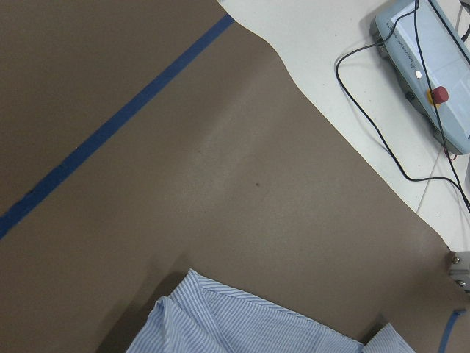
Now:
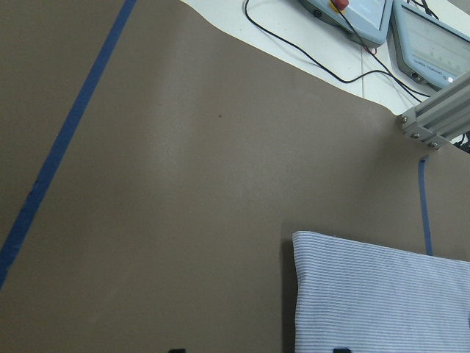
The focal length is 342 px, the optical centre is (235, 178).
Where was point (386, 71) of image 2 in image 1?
[457, 183]
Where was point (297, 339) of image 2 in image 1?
out of view
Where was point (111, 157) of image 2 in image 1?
[121, 192]
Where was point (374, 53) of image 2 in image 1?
[452, 159]
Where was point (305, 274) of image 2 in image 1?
out of view
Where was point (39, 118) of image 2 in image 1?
[66, 122]
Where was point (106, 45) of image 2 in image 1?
[172, 66]
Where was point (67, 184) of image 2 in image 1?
[61, 206]
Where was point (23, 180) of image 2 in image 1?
[17, 185]
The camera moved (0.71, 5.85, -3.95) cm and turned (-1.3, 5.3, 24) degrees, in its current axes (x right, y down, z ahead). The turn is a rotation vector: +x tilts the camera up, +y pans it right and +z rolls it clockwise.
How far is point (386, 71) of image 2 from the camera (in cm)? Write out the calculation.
In image 1: (457, 183)
Lens distortion: small
With the camera's turn undone = (457, 183) rotated by (1.3, -5.3, -24) degrees = (398, 95)
Shift in y = 95 - 71 = 24 px
Pixels from centre = 95 - 178 = -83 px
Depth = (focal length * move down - pixels from centre * move ahead) / shift = (342 * 5.85 - (-83) * (-3.95)) / 24 = (2000.7 - 327.85) / 24 = 1672.85 / 24 = 69.7 cm
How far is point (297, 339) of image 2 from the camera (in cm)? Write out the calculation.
In image 1: out of view, so can't triangulate
Depth ≈ 28.0 cm
